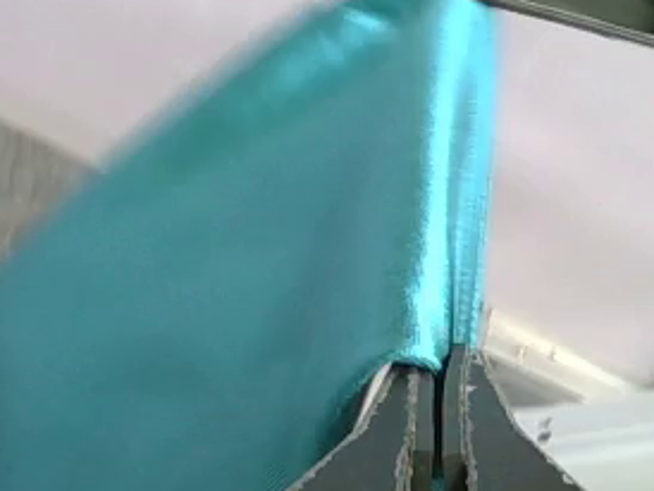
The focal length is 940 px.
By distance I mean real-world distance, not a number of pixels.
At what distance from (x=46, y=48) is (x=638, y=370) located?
63.7 cm

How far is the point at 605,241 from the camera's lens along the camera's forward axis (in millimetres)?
830

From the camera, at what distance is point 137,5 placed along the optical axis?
0.814 m

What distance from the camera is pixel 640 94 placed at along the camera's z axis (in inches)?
28.87

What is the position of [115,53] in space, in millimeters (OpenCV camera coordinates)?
(-182, -168, 850)

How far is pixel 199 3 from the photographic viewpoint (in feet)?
2.611

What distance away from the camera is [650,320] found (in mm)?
869

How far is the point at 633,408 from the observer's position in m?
0.536

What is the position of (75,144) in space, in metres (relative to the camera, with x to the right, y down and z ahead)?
(-0.226, -0.092, 0.888)

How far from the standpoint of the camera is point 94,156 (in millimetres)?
886

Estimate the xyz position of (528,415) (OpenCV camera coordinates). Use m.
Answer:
(0.127, 0.108, 0.580)

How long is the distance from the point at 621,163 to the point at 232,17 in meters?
0.349

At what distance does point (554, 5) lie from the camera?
306 millimetres

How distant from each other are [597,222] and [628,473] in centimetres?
34.0

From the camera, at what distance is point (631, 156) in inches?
30.29
